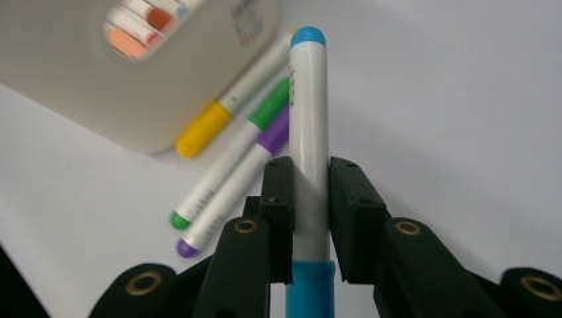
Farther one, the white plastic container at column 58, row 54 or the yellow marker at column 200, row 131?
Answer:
the yellow marker
